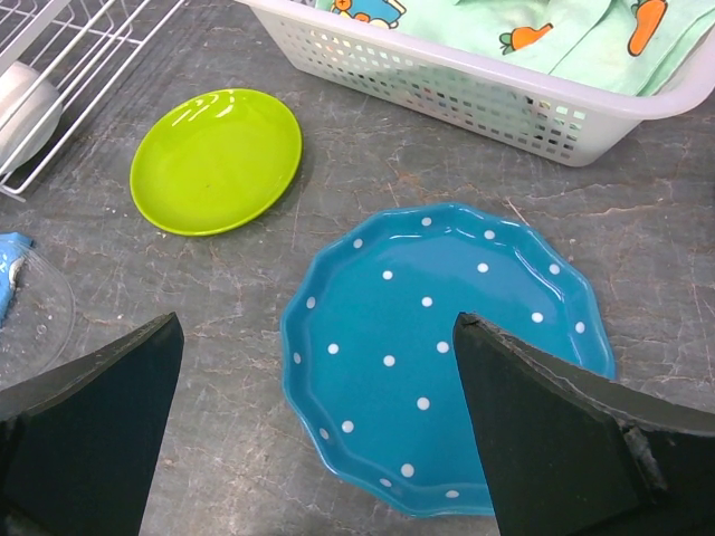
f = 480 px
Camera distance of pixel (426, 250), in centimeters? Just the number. 34.1
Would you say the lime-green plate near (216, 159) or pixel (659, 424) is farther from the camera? lime-green plate near (216, 159)
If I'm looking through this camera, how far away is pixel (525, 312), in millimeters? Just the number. 315
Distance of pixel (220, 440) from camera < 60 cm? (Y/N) Y
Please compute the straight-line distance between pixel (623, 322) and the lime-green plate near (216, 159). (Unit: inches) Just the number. 13.0
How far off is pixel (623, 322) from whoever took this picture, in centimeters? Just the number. 31.5
